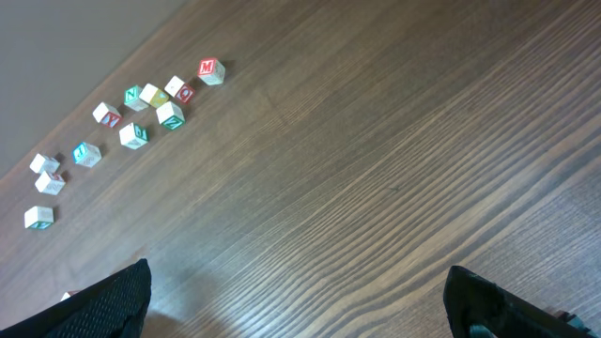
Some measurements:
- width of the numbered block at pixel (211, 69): 1.6 inches.
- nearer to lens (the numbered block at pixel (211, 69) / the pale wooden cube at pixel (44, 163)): The numbered block.
